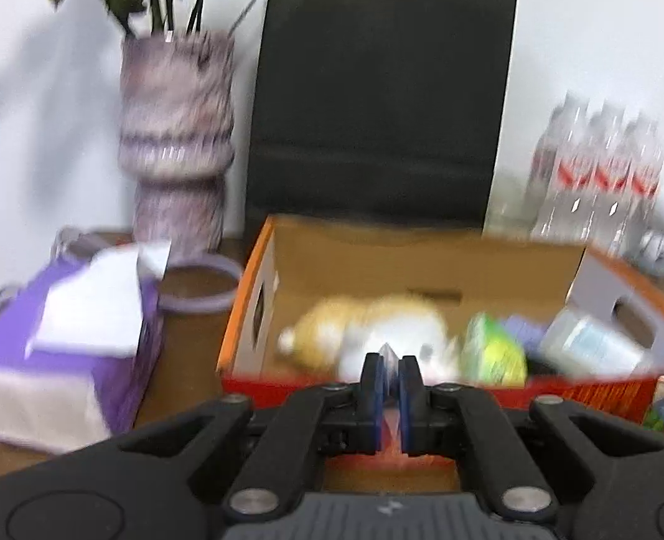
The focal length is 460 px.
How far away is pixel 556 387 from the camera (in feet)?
0.72

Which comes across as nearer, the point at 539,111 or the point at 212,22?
the point at 212,22

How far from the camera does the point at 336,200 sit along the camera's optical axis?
466 mm

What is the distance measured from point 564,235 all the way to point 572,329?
32.0cm

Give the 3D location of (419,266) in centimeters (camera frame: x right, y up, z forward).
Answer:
(8.3, 0.3, 43.4)

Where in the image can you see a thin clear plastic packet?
(389, 354)

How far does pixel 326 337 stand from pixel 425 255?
0.17m

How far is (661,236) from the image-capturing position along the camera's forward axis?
0.56 meters

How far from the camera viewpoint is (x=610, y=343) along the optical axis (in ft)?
0.88

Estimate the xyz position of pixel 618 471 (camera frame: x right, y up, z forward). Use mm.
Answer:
(44, -33, 58)

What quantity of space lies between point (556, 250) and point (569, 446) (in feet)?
1.33

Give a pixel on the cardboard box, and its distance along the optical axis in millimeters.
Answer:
(613, 397), 226 millimeters

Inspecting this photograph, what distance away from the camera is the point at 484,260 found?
43.2 cm

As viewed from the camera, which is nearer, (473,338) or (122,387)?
(122,387)

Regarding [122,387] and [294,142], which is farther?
[294,142]

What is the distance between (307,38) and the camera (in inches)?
15.96

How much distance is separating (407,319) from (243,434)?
0.602 feet

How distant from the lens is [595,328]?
0.28 metres

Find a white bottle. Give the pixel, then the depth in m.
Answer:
(588, 347), 0.276 m

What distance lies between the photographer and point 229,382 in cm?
21.5

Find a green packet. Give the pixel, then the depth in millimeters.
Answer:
(495, 353), 287 millimeters
